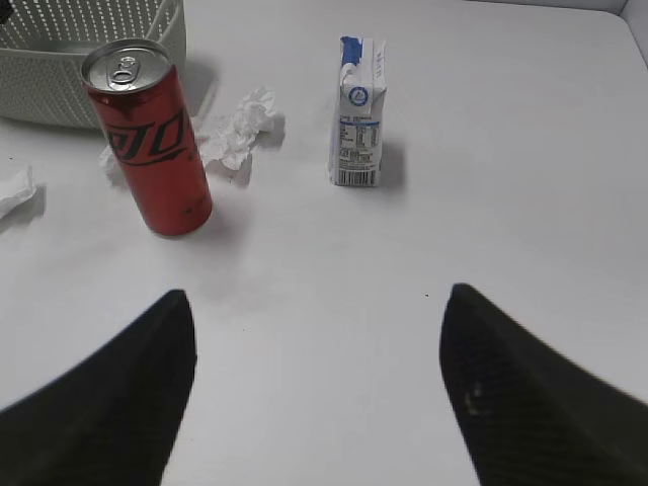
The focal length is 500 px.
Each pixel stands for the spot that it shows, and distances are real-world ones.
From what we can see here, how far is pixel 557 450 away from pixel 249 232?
1.116 feet

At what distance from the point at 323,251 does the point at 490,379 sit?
293 mm

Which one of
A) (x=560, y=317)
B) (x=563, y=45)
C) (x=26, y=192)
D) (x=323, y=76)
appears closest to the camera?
(x=560, y=317)

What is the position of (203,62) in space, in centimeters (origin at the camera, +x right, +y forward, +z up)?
(-13.2, 53.6, 17.4)

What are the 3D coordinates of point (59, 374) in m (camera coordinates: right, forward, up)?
(-0.171, 0.321, -0.096)

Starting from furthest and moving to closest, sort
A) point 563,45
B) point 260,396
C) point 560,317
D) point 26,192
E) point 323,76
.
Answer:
point 563,45, point 323,76, point 26,192, point 560,317, point 260,396

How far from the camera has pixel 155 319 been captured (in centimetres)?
10.1

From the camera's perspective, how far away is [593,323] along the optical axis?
13.79 inches

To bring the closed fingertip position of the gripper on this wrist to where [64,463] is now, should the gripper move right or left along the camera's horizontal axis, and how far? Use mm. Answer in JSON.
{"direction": "left", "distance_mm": 31}

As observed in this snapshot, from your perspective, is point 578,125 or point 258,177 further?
point 578,125

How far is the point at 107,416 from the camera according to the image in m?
0.075

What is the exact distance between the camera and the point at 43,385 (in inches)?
12.41

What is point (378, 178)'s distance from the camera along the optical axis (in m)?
0.423

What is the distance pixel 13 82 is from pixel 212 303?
0.814ft

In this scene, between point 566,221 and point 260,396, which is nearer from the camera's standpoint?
point 260,396

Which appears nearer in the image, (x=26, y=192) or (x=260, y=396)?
(x=260, y=396)

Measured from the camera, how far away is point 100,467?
73mm

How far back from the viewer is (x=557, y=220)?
0.409 metres

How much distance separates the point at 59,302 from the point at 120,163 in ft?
0.361

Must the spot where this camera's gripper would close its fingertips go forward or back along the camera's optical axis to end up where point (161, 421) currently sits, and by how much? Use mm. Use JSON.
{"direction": "back", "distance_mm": 22}

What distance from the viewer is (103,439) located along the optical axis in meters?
0.074

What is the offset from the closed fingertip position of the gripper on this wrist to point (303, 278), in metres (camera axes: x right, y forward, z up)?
(-0.016, 0.248, -0.015)

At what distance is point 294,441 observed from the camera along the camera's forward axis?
11.71 inches

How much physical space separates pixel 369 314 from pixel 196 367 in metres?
0.121

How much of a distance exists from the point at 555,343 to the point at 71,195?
0.389 meters

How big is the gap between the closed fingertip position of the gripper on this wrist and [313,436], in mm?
205

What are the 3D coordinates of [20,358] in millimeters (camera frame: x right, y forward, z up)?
(-199, 327, -88)
